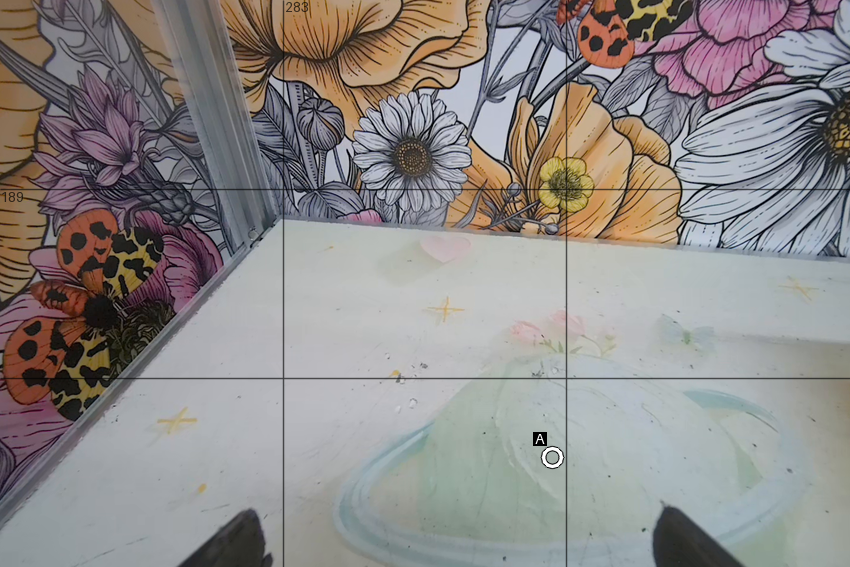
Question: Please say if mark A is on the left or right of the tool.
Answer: right

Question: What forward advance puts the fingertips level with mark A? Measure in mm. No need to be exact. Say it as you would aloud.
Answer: one hundred thirteen millimetres

